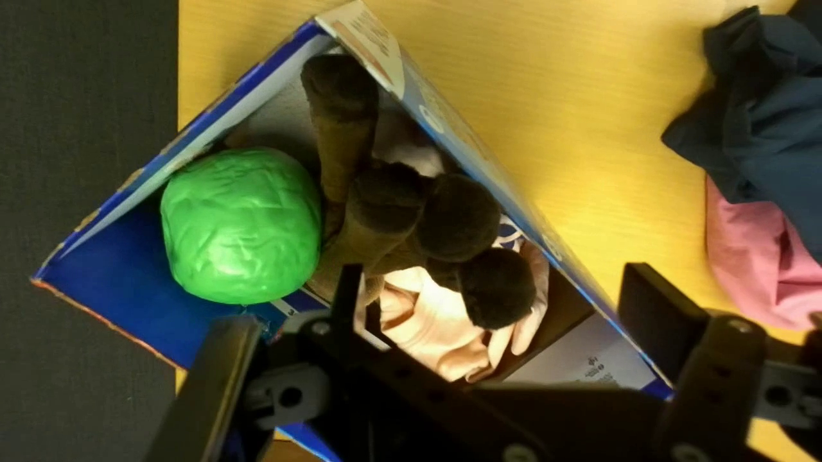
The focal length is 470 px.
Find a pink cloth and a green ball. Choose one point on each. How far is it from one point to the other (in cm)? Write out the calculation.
Pink cloth: at (766, 268), depth ~ 40.5 cm
Green ball: at (241, 197), depth ~ 20.2 cm
Difference across the image ~ 38.0 cm
Depth difference = 40.5 - 20.2 = 20.3 cm
Total distance = sqrt(difference across the image**2 + depth difference**2) = sqrt(38.0**2 + 20.3**2) = 43.1 cm
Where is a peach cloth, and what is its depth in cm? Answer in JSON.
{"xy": [429, 328], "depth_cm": 32.0}
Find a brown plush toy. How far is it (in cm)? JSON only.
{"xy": [409, 220], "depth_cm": 18.4}
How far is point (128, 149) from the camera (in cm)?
114.6
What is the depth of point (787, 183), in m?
0.322
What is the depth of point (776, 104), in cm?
31.4
